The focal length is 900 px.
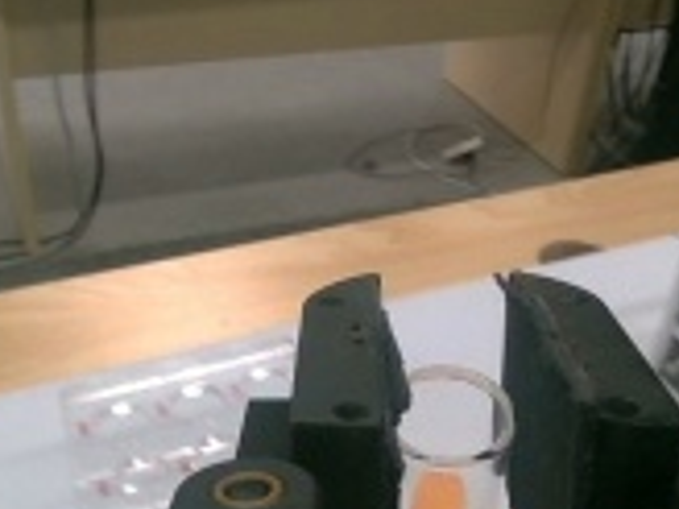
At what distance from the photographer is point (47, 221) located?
1739 mm

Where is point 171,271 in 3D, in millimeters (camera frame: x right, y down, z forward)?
(-91, 10, 492)

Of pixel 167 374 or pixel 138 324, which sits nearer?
pixel 167 374

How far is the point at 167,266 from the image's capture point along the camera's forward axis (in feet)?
1.632

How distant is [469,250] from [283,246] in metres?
0.109

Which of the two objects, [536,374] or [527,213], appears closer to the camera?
[536,374]

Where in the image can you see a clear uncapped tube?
[440, 436]

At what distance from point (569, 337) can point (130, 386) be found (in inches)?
8.41

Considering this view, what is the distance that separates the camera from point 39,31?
1.455 metres

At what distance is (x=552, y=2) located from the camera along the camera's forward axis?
69.51 inches

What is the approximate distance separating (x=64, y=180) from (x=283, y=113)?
58.2 cm

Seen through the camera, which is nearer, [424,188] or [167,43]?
[167,43]

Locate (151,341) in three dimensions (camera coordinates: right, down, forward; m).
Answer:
(-0.092, 0.043, 0.442)

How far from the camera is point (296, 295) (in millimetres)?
480

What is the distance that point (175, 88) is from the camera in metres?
2.303

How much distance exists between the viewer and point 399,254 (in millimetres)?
523

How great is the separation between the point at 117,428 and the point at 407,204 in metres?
1.618

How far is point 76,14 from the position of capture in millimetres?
1446
